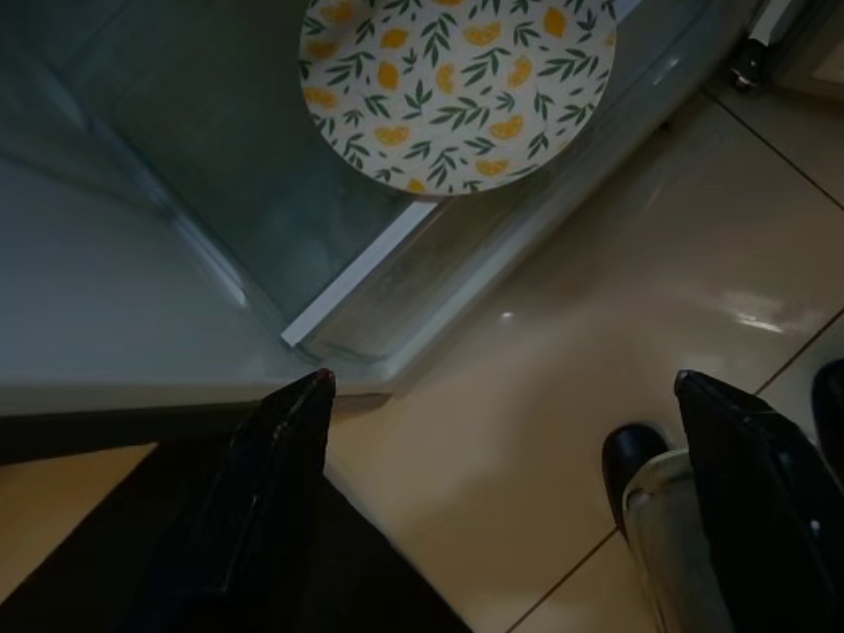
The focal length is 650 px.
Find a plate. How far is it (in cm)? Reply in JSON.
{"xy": [460, 46], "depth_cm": 27.6}
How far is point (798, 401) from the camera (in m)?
0.530
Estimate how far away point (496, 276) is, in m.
0.499
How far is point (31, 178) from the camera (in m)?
0.209
